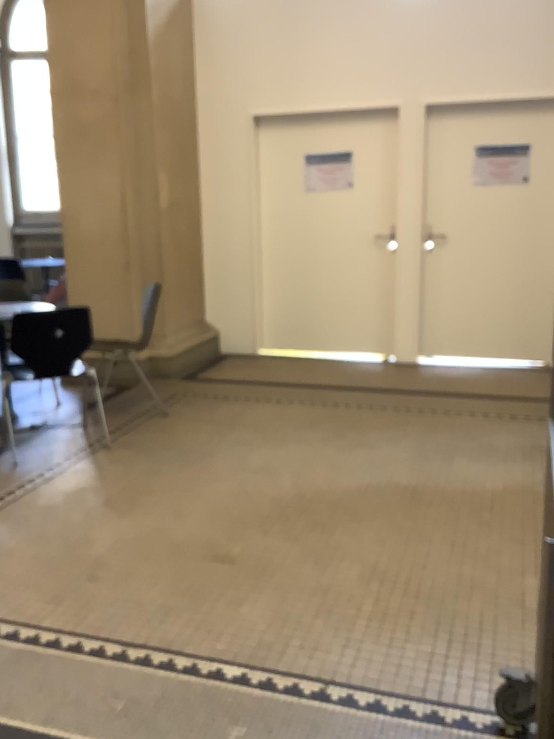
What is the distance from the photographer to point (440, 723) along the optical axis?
2.04m

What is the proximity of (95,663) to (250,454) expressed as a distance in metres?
1.93

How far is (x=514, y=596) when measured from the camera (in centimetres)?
265

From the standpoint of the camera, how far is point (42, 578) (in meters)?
2.81

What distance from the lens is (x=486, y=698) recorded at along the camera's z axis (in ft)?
7.02

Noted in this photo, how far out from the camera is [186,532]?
10.5 feet

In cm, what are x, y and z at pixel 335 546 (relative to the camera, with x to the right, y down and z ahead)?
(23, 70, 305)

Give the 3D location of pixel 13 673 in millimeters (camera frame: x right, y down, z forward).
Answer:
(-782, 904, 2269)

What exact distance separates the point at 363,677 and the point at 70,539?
1.43 m

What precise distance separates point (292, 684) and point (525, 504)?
5.34ft

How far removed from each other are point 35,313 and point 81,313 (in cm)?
26

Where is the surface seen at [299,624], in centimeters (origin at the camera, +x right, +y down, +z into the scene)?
(7, 83, 250)

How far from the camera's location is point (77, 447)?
4.30 meters

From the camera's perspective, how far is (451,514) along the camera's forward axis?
3316 mm

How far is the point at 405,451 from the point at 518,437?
2.16 feet

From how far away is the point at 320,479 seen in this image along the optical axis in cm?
378

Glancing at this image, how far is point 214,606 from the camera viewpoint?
8.55 ft
